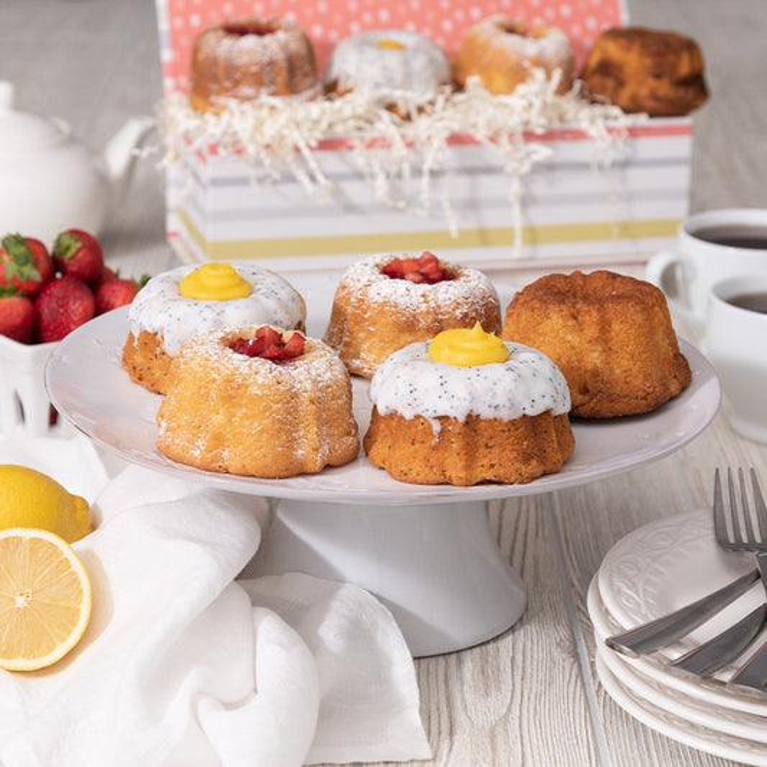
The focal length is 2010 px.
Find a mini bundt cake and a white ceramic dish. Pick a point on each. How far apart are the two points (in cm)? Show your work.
Mini bundt cake: at (468, 412), depth: about 84.3 cm
White ceramic dish: at (133, 422), depth: about 89.2 cm
Offset across the image: about 14.7 cm
Depth offset = 89.2 - 84.3 = 4.9 cm
Total distance = sqrt(offset across the image^2 + depth offset^2) = sqrt(14.7^2 + 4.9^2) = 15.5 cm
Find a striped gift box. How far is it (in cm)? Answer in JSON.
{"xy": [458, 200], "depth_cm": 139.5}
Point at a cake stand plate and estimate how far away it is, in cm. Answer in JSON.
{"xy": [374, 507], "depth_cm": 90.5}
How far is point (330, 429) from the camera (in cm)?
86.2
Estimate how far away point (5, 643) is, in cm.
84.1
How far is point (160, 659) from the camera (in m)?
0.828
